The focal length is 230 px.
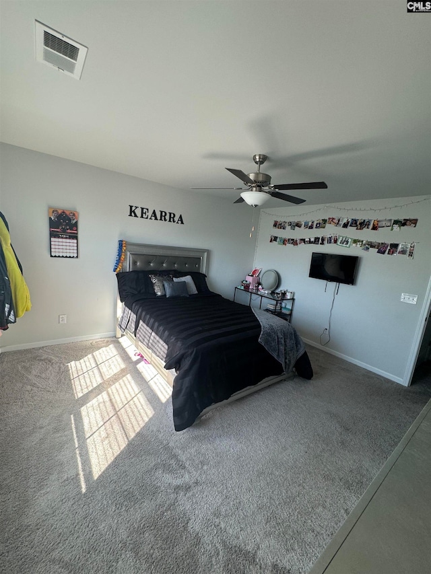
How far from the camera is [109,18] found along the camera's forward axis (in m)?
1.01

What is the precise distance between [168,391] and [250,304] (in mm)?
2878

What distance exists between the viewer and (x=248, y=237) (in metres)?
4.84

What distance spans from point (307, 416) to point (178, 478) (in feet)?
4.31

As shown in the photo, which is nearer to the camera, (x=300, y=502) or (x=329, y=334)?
(x=300, y=502)

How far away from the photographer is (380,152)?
1920 millimetres

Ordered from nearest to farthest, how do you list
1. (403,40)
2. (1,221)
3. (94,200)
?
(403,40) → (1,221) → (94,200)

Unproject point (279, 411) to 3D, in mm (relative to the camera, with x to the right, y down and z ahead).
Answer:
(632, 1224, 2234)

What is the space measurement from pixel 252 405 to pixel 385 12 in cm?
269

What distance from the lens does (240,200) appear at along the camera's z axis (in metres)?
2.75

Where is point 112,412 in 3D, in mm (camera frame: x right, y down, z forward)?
(-917, 1124, 2029)

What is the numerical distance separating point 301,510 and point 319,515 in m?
0.11

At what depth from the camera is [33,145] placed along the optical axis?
98.0 inches

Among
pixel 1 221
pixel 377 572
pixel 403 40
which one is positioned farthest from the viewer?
pixel 1 221

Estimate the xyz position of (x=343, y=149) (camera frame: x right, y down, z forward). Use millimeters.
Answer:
(1084, -1172, 1931)

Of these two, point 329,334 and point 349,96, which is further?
point 329,334

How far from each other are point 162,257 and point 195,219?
3.06 feet

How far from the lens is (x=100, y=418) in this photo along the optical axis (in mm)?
1954

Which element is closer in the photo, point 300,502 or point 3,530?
point 3,530

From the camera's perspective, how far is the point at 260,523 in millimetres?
1318

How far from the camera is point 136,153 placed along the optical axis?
95.8 inches

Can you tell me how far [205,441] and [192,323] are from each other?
1062 millimetres

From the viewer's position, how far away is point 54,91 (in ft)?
5.04
